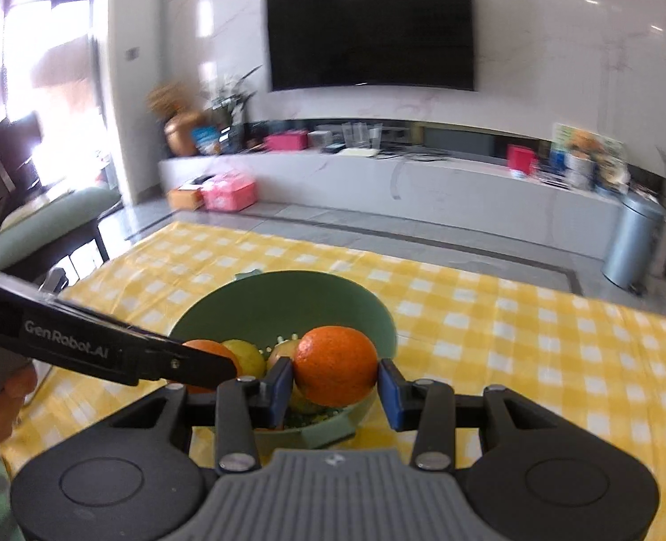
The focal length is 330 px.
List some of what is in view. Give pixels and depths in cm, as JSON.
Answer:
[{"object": "bowl", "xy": [288, 298], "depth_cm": 35.4}]

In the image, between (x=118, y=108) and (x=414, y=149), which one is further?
(x=118, y=108)

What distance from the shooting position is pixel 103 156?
2299 mm

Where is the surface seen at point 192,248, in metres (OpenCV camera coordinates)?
(-0.269, -0.044, 0.602)

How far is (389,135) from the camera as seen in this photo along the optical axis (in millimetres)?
1746

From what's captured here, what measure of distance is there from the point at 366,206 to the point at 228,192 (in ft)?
2.677

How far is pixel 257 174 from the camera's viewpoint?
6.487 ft

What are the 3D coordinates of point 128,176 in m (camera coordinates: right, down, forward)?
(-1.664, -0.785, 2.286)

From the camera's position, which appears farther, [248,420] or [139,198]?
[139,198]

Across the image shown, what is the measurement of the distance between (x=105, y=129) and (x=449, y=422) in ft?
10.050

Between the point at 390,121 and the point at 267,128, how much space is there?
0.858 meters

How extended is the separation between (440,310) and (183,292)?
370mm

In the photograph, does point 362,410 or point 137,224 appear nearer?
point 362,410

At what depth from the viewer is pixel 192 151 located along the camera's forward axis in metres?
2.176

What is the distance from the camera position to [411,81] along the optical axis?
4.839ft

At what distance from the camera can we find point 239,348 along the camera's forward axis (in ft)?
0.916

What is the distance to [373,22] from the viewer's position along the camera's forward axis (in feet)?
4.503

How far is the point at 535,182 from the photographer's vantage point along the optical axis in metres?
1.316
